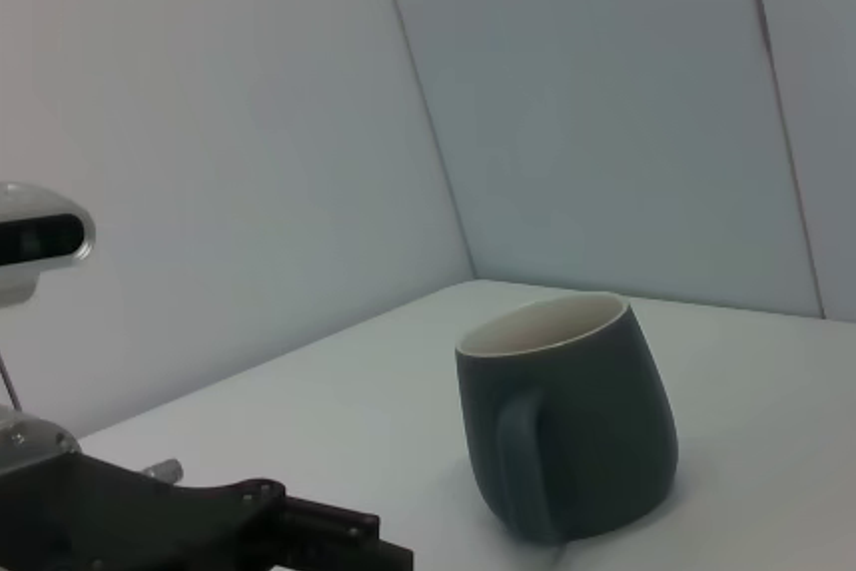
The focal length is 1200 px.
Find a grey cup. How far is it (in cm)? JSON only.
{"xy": [569, 420], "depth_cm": 49.9}
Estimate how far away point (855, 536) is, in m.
0.46
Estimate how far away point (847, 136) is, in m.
0.64
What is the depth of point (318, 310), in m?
0.96
